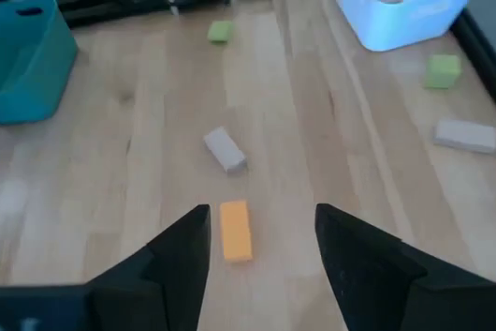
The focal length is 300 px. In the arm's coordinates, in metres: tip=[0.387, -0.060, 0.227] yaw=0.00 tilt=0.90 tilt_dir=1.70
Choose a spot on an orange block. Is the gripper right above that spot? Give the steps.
Orange block: at (236, 231)
Going straight down, the gripper lands at: (285, 298)
Error right in the picture ~ -0.046 m
Error up in the picture ~ 0.064 m
Picture right, in the arm's axes = (cos(yaw), sin(yaw)) = (cos(0.00), sin(0.00)) = (1.000, 0.000)
Picture up, in the arm's axes = (-sin(yaw), cos(yaw)) = (0.000, 1.000)
Move = error right * picture right + error up * picture up = -0.046 * (1.000, 0.000) + 0.064 * (0.000, 1.000) = (-0.046, 0.064) m
Goal = tip + move = (0.387, -0.060) + (-0.046, 0.064) = (0.341, 0.004) m
Length of the move = sqrt((-0.046)**2 + 0.064**2) = 0.079 m
Lined up (within 0.02 m)? 0.079 >= 0.02, so no
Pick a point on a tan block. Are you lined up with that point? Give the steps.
Tan block: at (224, 149)
Going straight down, the gripper lands at: (285, 298)
Error right in the picture ~ -0.064 m
Error up in the picture ~ 0.176 m
Picture right, in the arm's axes = (cos(yaw), sin(yaw)) = (cos(0.00), sin(0.00)) = (1.000, 0.000)
Picture up, in the arm's axes = (-sin(yaw), cos(yaw)) = (0.000, 1.000)
Move = error right * picture right + error up * picture up = -0.064 * (1.000, 0.000) + 0.176 * (0.000, 1.000) = (-0.064, 0.176) m
Goal = tip + move = (0.387, -0.060) + (-0.064, 0.176) = (0.323, 0.116) m
Length of the move = sqrt((-0.064)**2 + 0.176**2) = 0.187 m
Lined up (within 0.02 m)? 0.187 >= 0.02, so no
